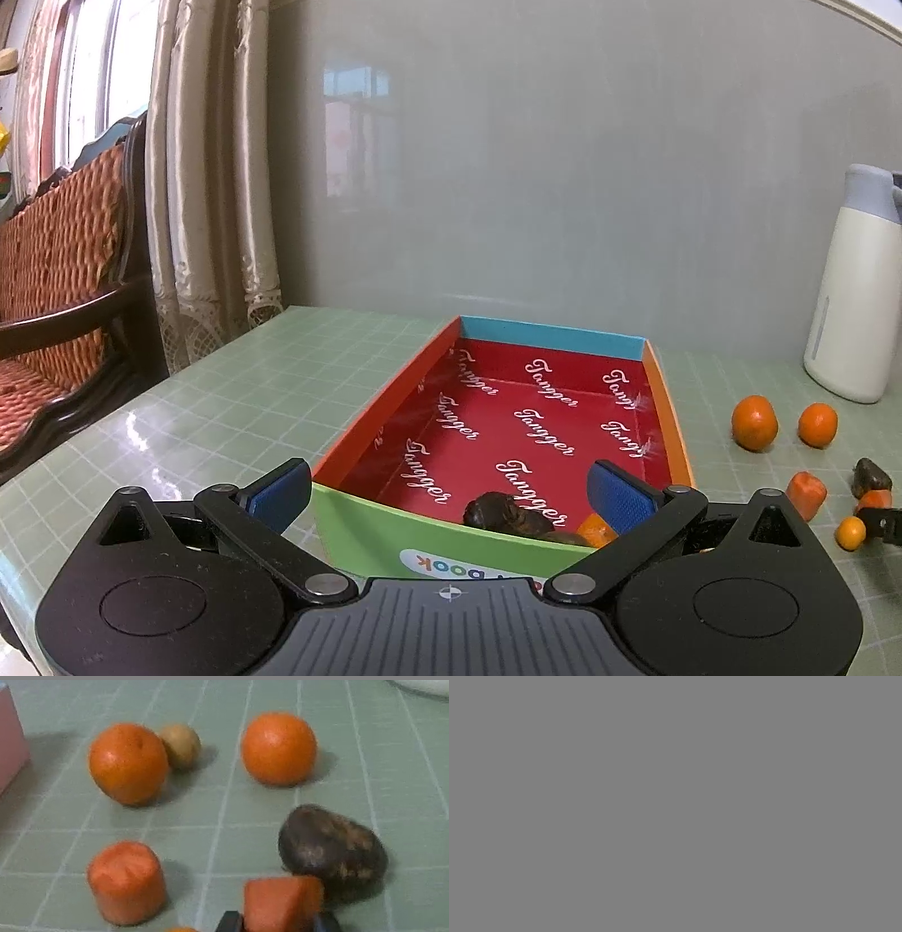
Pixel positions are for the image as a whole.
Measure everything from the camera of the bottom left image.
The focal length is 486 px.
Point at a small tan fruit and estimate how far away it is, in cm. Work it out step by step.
Position in the image: (181, 747)
Endpoints: (173, 724), (193, 768)
Size in pixels = √((193 - 173)² + (768 - 724)²) = 48 px
Physical size ≈ 2.7 cm
Distance from the camera = focal length × physical size / size in pixels = 486 × 2.7 / 48 = 27.3 cm
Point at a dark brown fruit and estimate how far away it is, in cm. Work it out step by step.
Position in the image: (332, 853)
Endpoints: (286, 817), (377, 886)
Size in pixels = √((377 - 286)² + (886 - 817)²) = 114 px
Physical size ≈ 4.3 cm
Distance from the camera = focal length × physical size / size in pixels = 486 × 4.3 / 114 = 18.3 cm
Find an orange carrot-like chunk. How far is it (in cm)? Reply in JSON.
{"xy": [278, 916], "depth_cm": 13.5}
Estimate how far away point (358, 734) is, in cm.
29.0
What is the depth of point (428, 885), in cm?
18.6
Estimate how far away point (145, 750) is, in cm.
23.2
